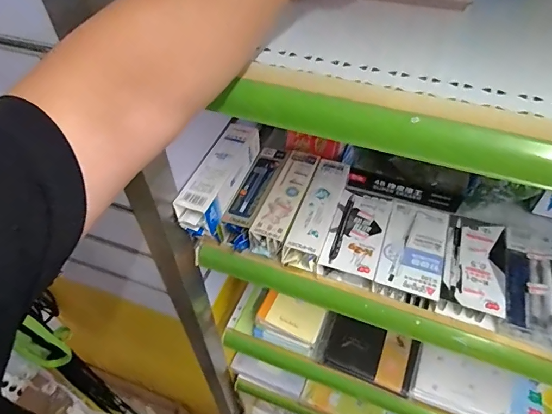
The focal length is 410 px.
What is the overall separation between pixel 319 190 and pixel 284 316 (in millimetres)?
258

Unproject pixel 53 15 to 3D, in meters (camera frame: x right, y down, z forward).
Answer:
(-0.167, -0.144, 0.306)

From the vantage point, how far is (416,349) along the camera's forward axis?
0.695 meters

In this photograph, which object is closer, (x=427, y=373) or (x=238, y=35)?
(x=238, y=35)

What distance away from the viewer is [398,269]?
0.505 meters

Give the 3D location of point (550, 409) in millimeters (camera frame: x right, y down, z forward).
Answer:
(449, 332, 666)

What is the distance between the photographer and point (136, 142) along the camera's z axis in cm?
26.2

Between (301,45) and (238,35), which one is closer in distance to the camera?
(238,35)

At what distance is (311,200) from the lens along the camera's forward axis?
55.7cm

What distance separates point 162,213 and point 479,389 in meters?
0.586

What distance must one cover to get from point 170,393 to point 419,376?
883 mm

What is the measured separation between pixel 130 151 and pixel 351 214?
36.7cm

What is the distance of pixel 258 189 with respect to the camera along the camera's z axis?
579 mm

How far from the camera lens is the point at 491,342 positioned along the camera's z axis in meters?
0.477

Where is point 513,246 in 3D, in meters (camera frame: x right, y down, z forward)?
(0.310, 0.052, 0.532)

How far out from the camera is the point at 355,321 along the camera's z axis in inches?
28.95

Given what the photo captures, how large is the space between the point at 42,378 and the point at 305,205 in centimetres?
46.7

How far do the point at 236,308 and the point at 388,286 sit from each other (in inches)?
15.81

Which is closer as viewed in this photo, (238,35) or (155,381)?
(238,35)

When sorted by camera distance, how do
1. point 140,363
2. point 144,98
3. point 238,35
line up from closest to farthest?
point 144,98 → point 238,35 → point 140,363

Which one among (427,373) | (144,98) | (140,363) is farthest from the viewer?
(140,363)

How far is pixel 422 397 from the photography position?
0.659 m

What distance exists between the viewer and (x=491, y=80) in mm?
334
